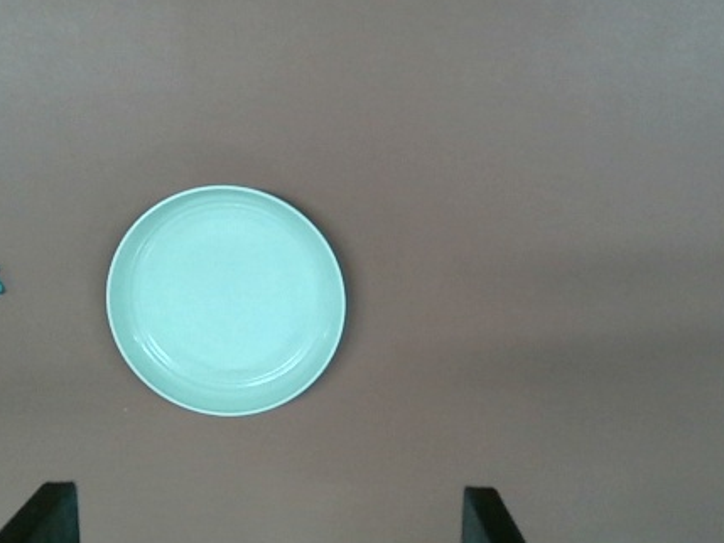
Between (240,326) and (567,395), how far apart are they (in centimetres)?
29.7

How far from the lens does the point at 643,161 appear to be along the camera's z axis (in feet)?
1.81

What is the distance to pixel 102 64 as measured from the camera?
51.3 centimetres

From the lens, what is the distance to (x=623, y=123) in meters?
0.54

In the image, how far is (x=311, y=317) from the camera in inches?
21.97

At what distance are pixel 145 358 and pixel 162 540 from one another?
190 millimetres

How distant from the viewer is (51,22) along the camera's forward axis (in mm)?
504

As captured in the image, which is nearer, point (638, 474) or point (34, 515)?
point (34, 515)

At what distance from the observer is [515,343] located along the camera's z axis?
22.89 inches

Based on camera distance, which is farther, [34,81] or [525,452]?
[525,452]

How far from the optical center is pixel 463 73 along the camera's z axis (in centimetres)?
52.8

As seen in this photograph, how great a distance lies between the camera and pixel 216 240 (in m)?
0.54

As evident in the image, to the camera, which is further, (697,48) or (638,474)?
(638,474)

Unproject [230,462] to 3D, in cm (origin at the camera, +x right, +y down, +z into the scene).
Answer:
(-12.1, 17.6, 59.6)

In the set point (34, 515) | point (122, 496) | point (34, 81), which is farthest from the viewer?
point (122, 496)

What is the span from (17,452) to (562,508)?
508 millimetres

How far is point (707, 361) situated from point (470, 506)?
1.748 ft

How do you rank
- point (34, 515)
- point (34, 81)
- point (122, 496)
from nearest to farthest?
point (34, 515) → point (34, 81) → point (122, 496)

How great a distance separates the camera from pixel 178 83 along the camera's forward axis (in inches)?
20.44

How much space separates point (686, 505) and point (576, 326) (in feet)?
0.68

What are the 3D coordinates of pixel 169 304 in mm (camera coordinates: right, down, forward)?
(-166, 28, 554)

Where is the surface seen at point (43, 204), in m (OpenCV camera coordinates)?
(-0.271, -0.057, 0.536)

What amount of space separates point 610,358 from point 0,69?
57.1cm
